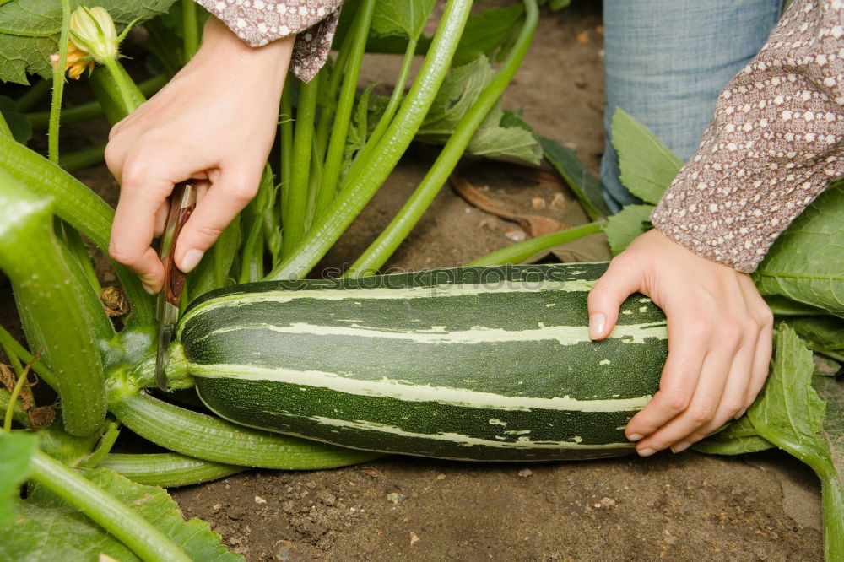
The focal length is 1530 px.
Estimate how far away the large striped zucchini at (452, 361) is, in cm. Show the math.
Edge pixels: (182, 352), (667, 352)
Real size ≈ 30.6 cm
Apparent size = 667 - 182 = 485 px
Depth = focal length · real size / apparent size = 1530 · 30.6 / 485 = 96.5 cm
